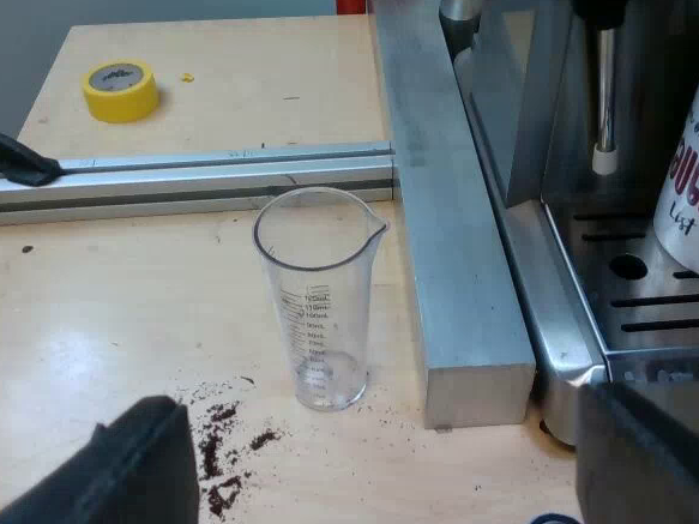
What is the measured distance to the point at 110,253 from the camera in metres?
0.469

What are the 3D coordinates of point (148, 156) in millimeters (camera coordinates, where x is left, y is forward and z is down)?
(136, 501, -71)

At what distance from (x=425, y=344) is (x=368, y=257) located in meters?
0.060

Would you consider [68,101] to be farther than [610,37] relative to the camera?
Yes

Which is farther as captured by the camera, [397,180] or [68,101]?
[68,101]

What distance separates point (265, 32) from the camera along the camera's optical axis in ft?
2.190

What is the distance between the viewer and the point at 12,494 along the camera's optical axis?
1.146 ft

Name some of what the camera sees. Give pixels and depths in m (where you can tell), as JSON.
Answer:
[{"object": "thick metal bar", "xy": [453, 217], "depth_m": 0.408}, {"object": "empty measuring glass", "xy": [318, 295]}, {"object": "yellow tape roll", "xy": [121, 90], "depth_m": 0.563}, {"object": "metal rail", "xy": [178, 175], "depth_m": 0.484}, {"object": "espresso machine", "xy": [549, 108], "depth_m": 0.373}, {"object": "steam wand", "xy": [604, 91], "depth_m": 0.359}]

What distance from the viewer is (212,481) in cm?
34.9

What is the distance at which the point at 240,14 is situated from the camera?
29.46 inches

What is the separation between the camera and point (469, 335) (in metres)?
0.346

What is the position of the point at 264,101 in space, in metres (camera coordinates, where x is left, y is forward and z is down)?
(0.068, 0.586, -0.128)

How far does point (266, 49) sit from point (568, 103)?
347mm

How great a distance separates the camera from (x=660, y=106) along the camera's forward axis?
0.368 metres

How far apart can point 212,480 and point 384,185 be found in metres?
0.228

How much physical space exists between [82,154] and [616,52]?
0.378m

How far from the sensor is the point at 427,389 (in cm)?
34.5

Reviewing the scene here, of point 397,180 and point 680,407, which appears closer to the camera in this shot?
point 680,407
